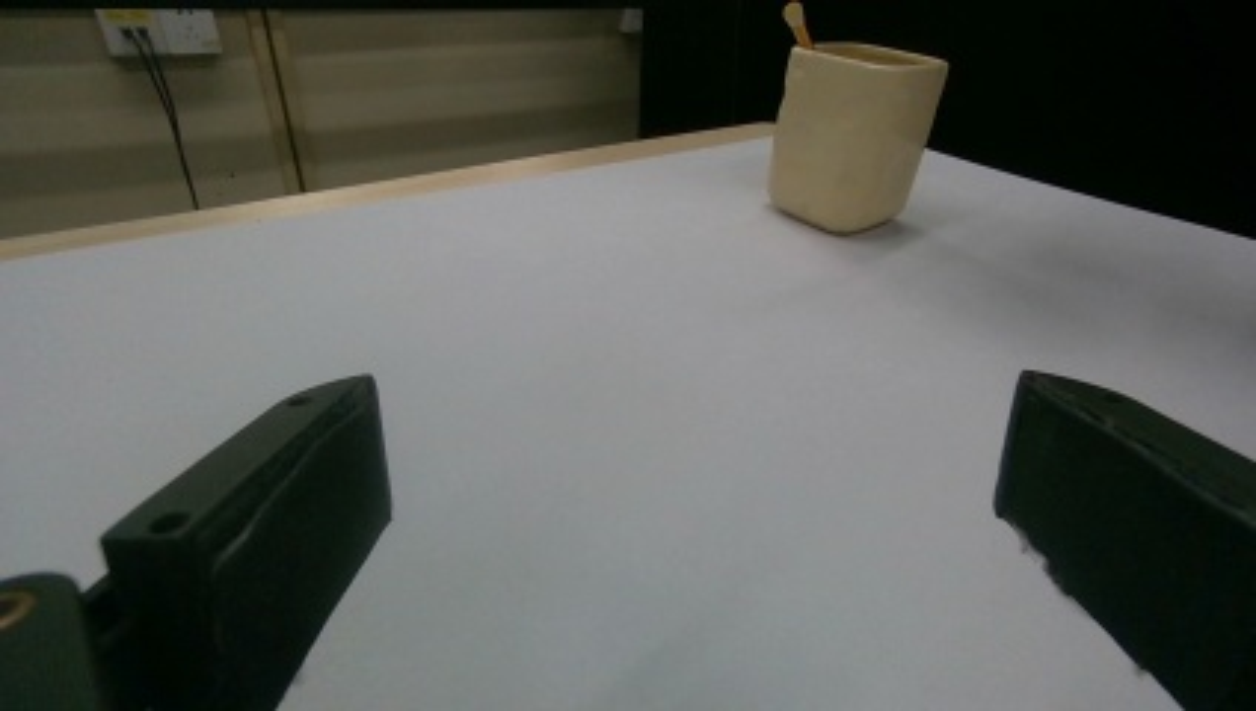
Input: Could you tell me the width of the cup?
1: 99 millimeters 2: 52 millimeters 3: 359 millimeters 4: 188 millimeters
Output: 1
